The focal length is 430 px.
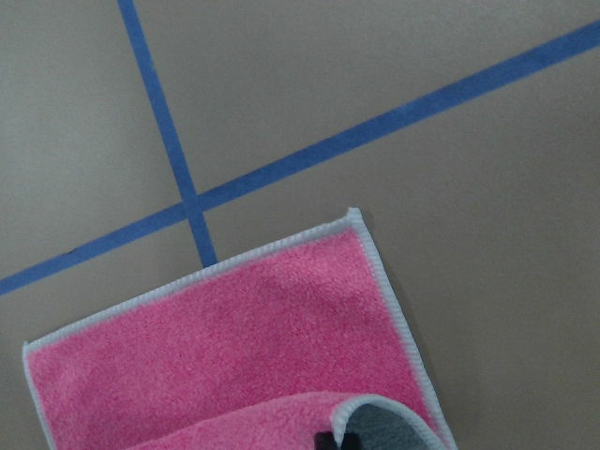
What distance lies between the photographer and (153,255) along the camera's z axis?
0.255 metres

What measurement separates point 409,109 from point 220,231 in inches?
4.62

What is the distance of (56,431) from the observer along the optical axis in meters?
0.281

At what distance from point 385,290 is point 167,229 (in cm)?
12.9

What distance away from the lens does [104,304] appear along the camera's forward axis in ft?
0.881

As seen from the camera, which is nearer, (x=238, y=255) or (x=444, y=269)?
(x=444, y=269)

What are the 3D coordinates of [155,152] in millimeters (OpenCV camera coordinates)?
(-85, -42, 254)

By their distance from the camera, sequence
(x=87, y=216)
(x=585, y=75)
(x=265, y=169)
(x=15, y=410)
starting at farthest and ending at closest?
1. (x=15, y=410)
2. (x=87, y=216)
3. (x=265, y=169)
4. (x=585, y=75)

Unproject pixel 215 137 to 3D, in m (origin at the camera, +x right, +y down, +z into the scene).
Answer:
(-0.047, -0.048, 0.240)

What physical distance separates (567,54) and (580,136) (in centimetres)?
3.5

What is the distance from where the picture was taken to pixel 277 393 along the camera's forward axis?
0.229 metres

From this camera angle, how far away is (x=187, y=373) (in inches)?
9.71

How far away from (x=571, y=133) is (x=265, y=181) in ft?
0.467

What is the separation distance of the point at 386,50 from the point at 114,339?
0.225 meters

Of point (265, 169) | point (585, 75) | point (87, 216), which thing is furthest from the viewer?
point (87, 216)

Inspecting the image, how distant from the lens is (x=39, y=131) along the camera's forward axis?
0.284m

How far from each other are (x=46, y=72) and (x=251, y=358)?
22.6 centimetres

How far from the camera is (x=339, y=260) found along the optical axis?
217 mm

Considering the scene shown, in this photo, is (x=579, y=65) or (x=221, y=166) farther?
(x=221, y=166)

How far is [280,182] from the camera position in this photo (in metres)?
0.228

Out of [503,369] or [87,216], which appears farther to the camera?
[87,216]

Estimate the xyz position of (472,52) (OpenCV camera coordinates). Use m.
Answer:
(0.078, -0.077, 0.195)

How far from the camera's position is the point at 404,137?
8.11 inches
